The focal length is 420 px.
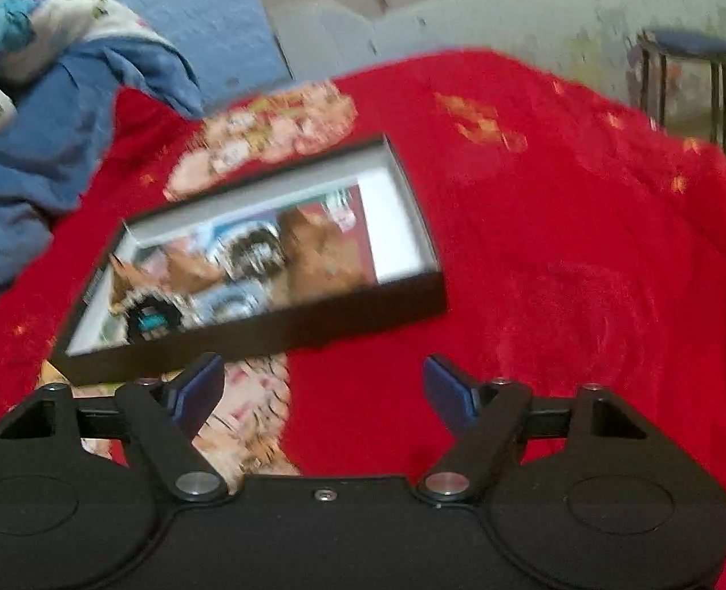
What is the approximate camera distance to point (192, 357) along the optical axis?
11.05 inches

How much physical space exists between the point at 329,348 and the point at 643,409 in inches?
7.75

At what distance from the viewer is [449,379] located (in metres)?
0.11

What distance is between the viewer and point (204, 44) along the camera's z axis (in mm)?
873

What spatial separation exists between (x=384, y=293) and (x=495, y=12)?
1054 mm

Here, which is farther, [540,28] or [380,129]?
[540,28]

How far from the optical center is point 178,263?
1.059 feet

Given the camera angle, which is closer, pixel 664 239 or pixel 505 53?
pixel 664 239

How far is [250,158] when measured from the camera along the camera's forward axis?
556mm

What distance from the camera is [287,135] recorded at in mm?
574

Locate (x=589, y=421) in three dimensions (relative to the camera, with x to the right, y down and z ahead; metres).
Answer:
(0.045, 0.026, 0.073)

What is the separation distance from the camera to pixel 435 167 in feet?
1.29

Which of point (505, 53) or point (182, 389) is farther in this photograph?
point (505, 53)

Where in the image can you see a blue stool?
[686,49]

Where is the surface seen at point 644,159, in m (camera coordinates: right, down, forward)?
(0.275, -0.121, 0.328)

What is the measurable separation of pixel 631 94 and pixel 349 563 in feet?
5.13

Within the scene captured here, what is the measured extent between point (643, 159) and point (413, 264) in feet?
0.84

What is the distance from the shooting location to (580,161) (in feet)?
1.17

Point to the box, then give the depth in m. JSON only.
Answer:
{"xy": [270, 322], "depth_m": 0.264}
